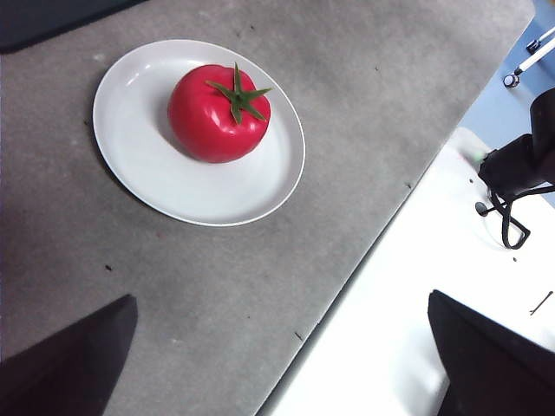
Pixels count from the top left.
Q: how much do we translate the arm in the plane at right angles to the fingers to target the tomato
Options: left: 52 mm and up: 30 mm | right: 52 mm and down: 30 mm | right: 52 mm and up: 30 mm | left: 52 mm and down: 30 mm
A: left: 52 mm and up: 30 mm
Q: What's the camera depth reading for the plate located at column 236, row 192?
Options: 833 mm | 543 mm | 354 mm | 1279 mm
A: 354 mm
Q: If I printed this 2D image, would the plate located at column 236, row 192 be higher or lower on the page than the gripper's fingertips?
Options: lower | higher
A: higher
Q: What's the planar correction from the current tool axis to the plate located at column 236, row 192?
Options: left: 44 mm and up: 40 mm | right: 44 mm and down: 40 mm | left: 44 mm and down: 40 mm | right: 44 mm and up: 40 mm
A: left: 44 mm and down: 40 mm
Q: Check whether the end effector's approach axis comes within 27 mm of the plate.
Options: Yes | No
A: No
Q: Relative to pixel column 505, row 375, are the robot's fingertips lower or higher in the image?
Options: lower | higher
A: higher
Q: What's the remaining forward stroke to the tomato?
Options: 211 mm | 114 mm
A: 211 mm
